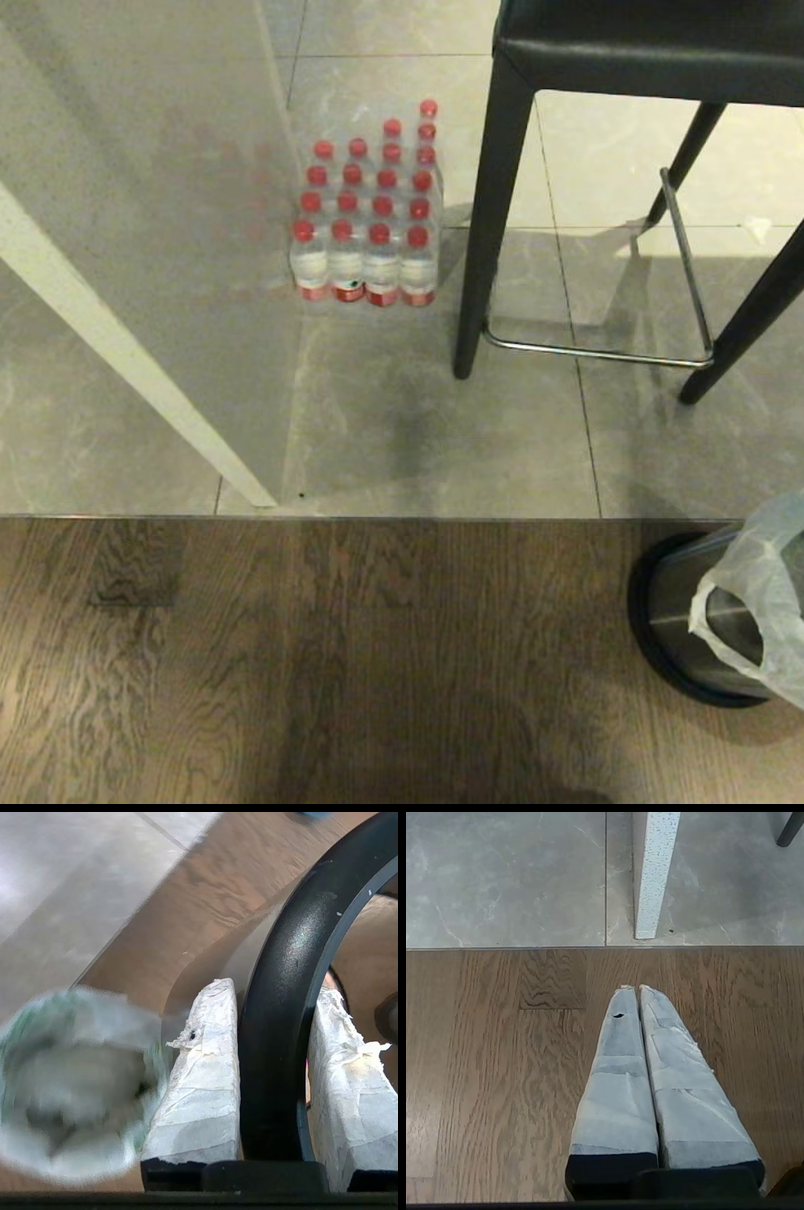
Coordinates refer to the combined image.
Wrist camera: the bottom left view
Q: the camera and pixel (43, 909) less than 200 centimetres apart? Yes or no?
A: Yes
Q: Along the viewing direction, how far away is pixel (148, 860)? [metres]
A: 0.831 metres
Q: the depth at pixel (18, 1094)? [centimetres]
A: 45.4 centimetres
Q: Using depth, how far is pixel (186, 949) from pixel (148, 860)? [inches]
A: 8.8 inches
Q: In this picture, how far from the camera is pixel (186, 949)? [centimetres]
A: 81.3 centimetres
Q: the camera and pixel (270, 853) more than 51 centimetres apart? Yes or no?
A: Yes
